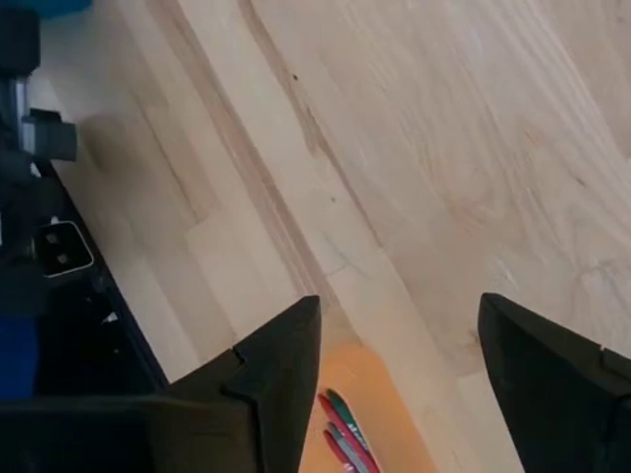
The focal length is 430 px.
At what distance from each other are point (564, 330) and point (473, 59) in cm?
18.9

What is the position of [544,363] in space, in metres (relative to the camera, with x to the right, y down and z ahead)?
(0.041, 0.023, 0.071)

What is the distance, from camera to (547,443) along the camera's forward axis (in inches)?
2.81

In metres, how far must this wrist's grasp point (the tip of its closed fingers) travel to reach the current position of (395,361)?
0.184

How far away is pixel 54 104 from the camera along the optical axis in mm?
374

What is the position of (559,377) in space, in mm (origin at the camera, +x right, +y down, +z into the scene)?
(41, 24, 67)

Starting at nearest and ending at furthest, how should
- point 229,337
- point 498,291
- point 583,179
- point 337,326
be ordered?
1. point 583,179
2. point 498,291
3. point 337,326
4. point 229,337

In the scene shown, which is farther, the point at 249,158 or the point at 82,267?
the point at 82,267

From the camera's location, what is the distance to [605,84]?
0.649ft

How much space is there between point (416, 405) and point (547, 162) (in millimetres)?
173

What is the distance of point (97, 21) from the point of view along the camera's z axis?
33.6 centimetres

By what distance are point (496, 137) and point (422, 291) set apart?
3.96 inches

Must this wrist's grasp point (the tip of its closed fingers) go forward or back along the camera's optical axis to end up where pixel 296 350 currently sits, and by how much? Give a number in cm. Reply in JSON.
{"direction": "back", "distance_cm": 2.9}

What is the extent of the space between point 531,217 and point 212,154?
0.709ft

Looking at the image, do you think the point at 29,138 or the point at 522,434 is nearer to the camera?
the point at 522,434

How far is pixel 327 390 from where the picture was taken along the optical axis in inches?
11.74

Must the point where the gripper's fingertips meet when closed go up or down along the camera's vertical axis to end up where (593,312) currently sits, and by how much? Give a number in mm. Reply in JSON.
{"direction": "down", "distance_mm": 23}

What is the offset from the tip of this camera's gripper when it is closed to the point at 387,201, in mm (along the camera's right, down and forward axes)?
(23, -40, 152)

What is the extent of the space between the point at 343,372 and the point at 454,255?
112 mm

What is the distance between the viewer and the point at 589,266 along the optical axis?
21.5 centimetres

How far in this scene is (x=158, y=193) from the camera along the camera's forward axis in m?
0.341

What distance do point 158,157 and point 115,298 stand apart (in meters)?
0.135

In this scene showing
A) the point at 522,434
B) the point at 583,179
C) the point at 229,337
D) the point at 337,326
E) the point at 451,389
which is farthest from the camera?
the point at 229,337

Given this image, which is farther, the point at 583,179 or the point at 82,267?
the point at 82,267

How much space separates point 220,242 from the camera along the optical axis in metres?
0.323

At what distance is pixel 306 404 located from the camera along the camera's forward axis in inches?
3.56

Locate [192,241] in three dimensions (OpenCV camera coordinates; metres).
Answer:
(-0.092, 0.004, 0.334)
